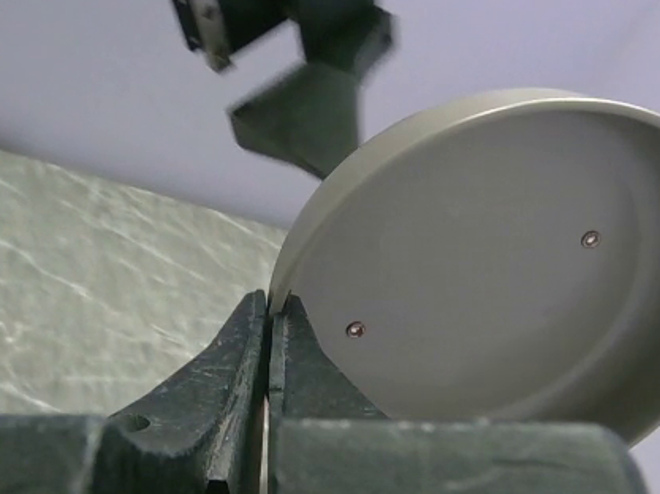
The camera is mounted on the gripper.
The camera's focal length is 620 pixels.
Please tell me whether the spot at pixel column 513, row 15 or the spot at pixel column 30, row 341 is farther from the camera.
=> the spot at pixel column 513, row 15
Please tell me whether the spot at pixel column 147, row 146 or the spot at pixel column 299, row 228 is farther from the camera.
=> the spot at pixel column 147, row 146
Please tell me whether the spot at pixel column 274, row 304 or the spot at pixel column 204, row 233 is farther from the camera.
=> the spot at pixel column 204, row 233
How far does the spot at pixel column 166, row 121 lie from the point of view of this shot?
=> 757 millimetres
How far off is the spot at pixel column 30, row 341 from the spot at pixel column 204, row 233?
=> 276 millimetres
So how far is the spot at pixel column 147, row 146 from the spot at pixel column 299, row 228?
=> 698 millimetres
